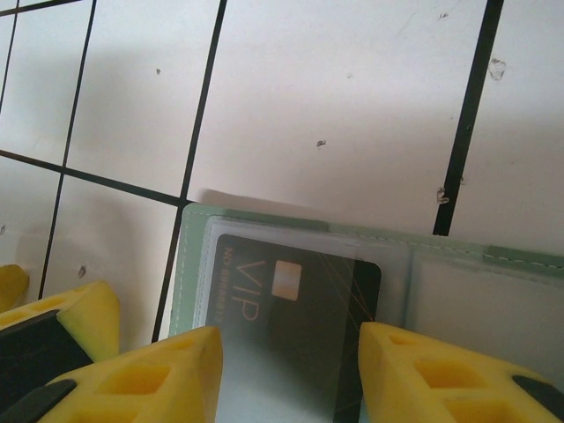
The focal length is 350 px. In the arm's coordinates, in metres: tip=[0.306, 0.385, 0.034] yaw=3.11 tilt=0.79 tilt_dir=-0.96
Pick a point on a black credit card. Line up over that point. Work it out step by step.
Black credit card: pixel (288, 307)
Going straight down, the gripper lands at: (313, 334)
Gap right in the image ≈ -0.008 m
Gap up in the image ≈ 0.008 m
Image right, in the arm's axes = (cos(yaw), sin(yaw)) = (cos(3.11), sin(3.11)) = (-1.000, 0.032)
Image up, in the arm's axes = (-sin(yaw), cos(yaw)) = (-0.032, -1.000)
Move = gap right · image right + gap up · image up = -0.008 · (-1.000, 0.032) + 0.008 · (-0.032, -1.000) = (0.008, -0.008) m
New position = tip + move = (0.306, 0.385) + (0.008, -0.008) = (0.314, 0.377) m
Distance to move = √(0.008² + (-0.008)²) = 0.011 m
Already lined up (within 0.02 m)? 0.011 < 0.02, so yes
